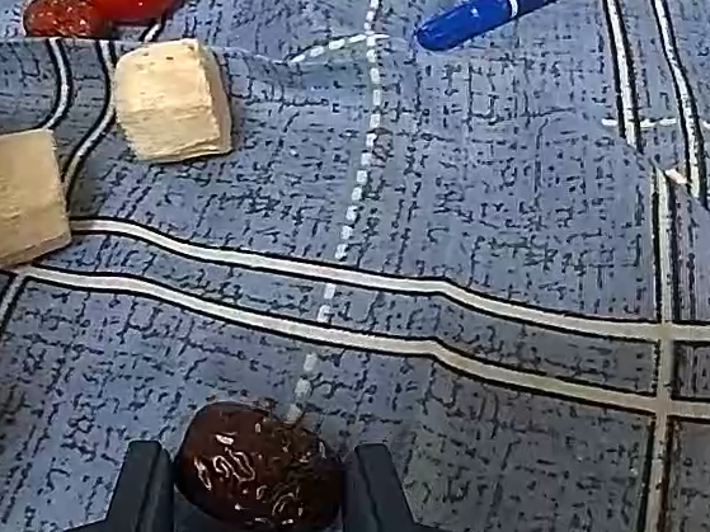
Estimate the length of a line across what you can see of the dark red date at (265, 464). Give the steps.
Actual span ~ 1.9 cm
Edges: (237, 531), (284, 420)
Apparent span = sqrt((284 - 237)**2 + (531 - 420)**2) = 121 px
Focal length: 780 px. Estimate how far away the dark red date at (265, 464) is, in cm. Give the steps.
Depth = focal length * actual span / apparent span = 780 * 1.9 / 121 = 12.2 cm
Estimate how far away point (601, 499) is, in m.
0.12
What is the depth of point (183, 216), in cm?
17.8
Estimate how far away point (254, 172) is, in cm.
18.2
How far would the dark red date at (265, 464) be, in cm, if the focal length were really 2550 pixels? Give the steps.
Depth = focal length * actual span / apparent span = 2550 * 1.9 / 121 = 40.0 cm
